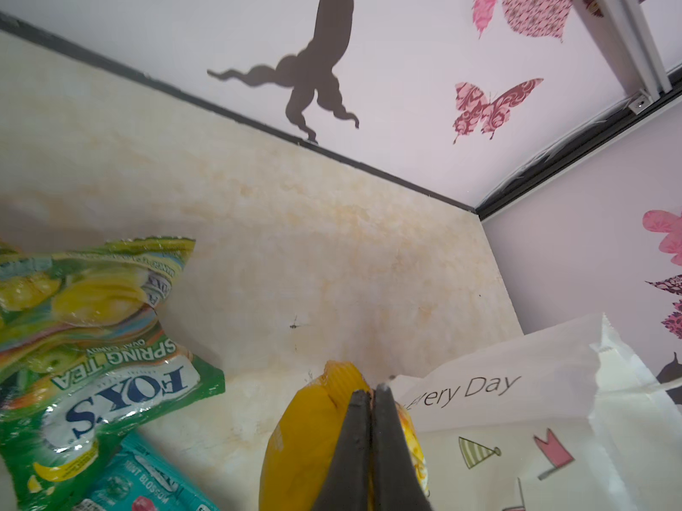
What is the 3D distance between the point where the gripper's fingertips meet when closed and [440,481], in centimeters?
14.4

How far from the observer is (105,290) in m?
0.217

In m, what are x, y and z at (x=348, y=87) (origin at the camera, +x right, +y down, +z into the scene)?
(0.014, -0.268, 0.476)

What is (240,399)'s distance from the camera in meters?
0.300

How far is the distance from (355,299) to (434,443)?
9.56 inches

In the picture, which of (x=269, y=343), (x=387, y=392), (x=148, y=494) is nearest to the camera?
(x=387, y=392)

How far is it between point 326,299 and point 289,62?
0.335 meters

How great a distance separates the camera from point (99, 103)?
348mm

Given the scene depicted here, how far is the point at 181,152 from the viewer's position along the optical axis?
378 millimetres

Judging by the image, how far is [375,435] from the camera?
0.075 m

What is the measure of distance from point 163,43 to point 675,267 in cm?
91.3

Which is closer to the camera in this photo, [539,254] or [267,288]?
[267,288]

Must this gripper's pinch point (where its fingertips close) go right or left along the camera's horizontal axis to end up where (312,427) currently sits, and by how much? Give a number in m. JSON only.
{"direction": "left", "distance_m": 0.017}

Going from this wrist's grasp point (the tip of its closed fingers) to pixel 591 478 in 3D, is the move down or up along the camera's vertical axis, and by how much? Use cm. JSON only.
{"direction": "down", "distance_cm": 5.1}

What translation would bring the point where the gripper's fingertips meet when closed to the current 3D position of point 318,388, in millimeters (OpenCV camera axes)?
(-16, -2, 10)

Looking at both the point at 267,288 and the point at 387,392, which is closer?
the point at 387,392

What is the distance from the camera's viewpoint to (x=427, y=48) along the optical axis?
43.5 centimetres

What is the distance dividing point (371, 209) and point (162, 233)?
1.080 ft

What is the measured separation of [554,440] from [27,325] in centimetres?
31.1

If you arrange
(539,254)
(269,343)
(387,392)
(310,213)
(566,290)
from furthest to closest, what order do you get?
(539,254) → (566,290) → (310,213) → (269,343) → (387,392)

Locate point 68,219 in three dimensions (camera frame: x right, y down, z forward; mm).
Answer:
(-251, -32, 290)

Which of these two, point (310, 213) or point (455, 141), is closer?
point (310, 213)

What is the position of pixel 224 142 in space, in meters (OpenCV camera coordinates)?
(-0.163, -0.151, 0.419)

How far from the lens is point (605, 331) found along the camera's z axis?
208mm

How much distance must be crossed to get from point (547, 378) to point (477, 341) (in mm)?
395

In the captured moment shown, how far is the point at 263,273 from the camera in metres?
0.367

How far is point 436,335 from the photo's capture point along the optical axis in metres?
0.485
